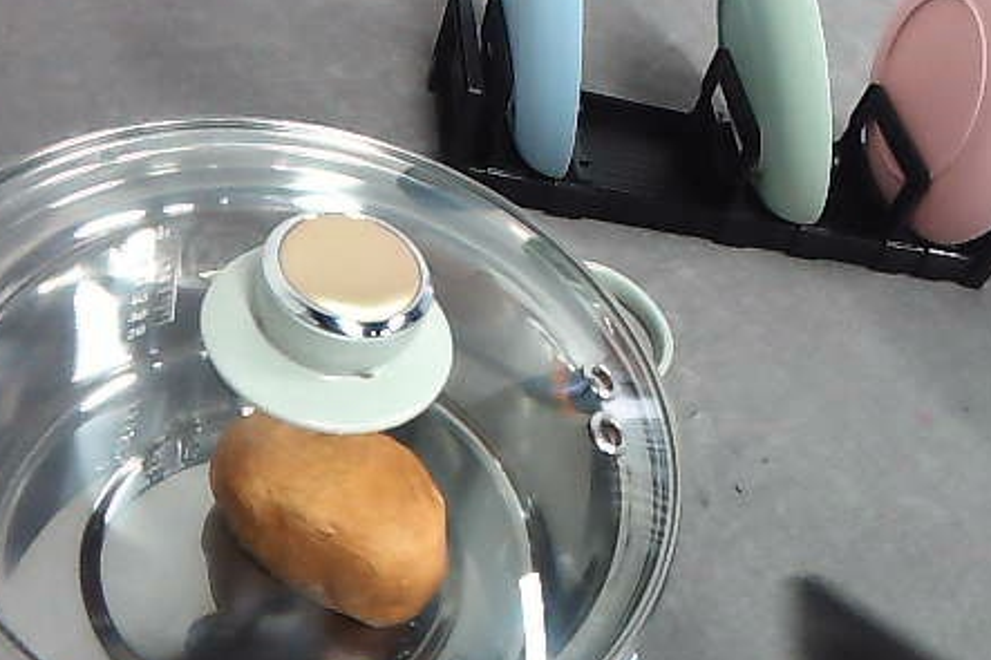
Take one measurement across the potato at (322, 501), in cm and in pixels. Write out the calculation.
Real size ≈ 8.9 cm
Endpoints: (222, 441), (445, 574)
Size in pixels = sqrt((445 - 222)^2 + (574 - 441)^2) = 260 px
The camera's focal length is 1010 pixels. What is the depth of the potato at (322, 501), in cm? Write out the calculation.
Distance = focal length * real size / size in pixels = 1010 * 8.9 / 260 = 34.6 cm
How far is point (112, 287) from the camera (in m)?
0.355
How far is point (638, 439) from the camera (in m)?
0.348
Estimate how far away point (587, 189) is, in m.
0.639
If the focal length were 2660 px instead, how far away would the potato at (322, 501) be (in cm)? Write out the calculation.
Distance = focal length * real size / size in pixels = 2660 * 8.9 / 260 = 91.1 cm
